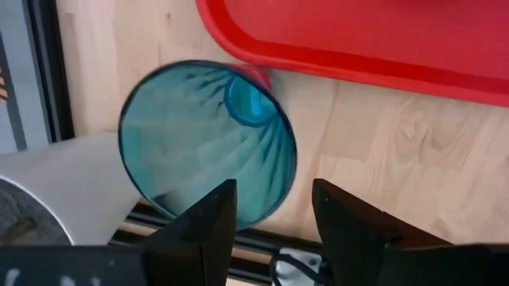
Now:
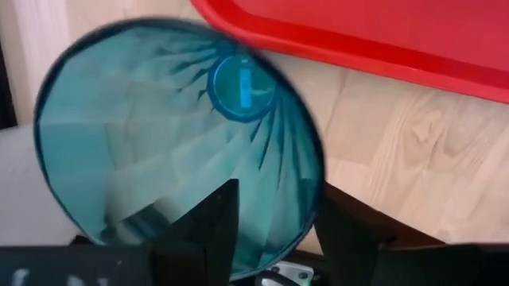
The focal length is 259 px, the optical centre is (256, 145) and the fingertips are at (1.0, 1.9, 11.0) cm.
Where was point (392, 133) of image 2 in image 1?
[383, 131]
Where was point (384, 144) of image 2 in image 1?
[377, 142]
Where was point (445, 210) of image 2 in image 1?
[438, 200]
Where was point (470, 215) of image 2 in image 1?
[463, 204]
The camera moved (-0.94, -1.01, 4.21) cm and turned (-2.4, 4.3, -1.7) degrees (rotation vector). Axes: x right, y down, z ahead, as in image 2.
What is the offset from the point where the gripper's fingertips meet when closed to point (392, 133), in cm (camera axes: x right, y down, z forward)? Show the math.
Same point in image 1: (383, 131)
Lens distortion: small
Corrected for the turn = (383, 131) rotated by (2.4, -4.3, 1.7) degrees = (361, 124)
Parallax in x = 361 - 392 = -31 px
Pixels from centre = 361 - 256 = 105 px
Depth = (focal length * move right - pixels from centre * move ahead) / parallax = (259 * (-0.94) - 105 * 4.21) / (-31) = (-243.46 - 442.05) / (-31) = -685.51 / (-31) = 22.1 cm
Right of the camera = (x - centre x) * depth / focal length = (392 - 256) * 22.1 / 259 = 11.6 cm
Down from the camera = (y - centre y) * depth / focal length = (133 - 145) * 22.1 / 259 = -1.0 cm
From the fingertips = (right, down, depth) - fingertips = (11.6, -1.0, 22.1) - (1.0, 1.9, 11.0) = (10.6, -2.9, 11.1) cm
Would the fingertips close on that exact spot? no
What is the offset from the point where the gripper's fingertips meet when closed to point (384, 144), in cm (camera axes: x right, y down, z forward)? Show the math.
Same point in image 1: (377, 142)
Lens distortion: small
Corrected for the turn = (377, 142) rotated by (2.4, -4.3, 1.7) degrees = (354, 135)
Parallax in x = 354 - 384 = -30 px
Pixels from centre = 354 - 256 = 98 px
Depth = (focal length * move right - pixels from centre * move ahead) / parallax = (259 * (-0.94) - 98 * 4.21) / (-30) = (-243.46 - 412.58) / (-30) = -656.04 / (-30) = 21.9 cm
Right of the camera = (x - centre x) * depth / focal length = (384 - 256) * 21.9 / 259 = 10.8 cm
Down from the camera = (y - centre y) * depth / focal length = (144 - 145) * 21.9 / 259 = -0.1 cm
From the fingertips = (right, down, depth) - fingertips = (10.8, -0.1, 21.9) - (1.0, 1.9, 11.0) = (9.8, -2.0, 10.9) cm
Would the fingertips close on that exact spot? no
